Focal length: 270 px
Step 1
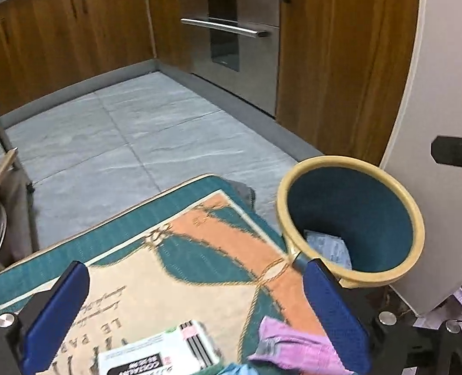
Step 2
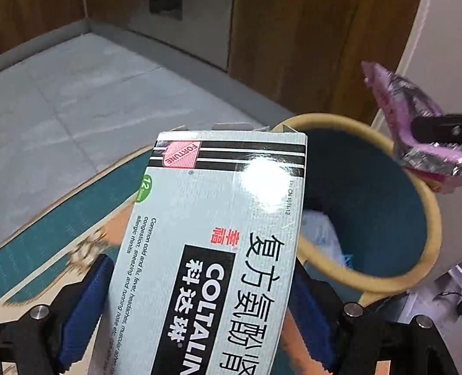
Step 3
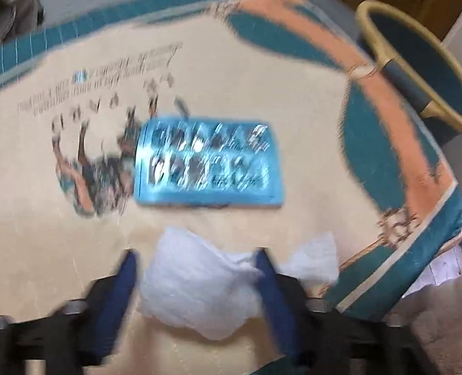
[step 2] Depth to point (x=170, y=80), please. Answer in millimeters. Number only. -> 852
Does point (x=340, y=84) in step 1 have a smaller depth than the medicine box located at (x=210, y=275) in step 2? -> no
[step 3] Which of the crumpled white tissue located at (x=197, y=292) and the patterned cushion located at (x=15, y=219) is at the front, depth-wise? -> crumpled white tissue
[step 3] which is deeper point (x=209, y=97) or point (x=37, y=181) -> point (x=209, y=97)
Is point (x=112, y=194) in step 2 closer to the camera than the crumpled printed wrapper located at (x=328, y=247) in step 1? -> yes
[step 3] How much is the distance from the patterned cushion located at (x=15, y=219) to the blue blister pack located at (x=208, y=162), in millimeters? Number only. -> 145
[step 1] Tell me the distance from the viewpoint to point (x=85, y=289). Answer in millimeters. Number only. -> 95
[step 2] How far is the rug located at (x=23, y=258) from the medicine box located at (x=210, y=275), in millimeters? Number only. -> 234
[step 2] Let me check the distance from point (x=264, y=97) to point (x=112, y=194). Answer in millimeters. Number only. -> 519
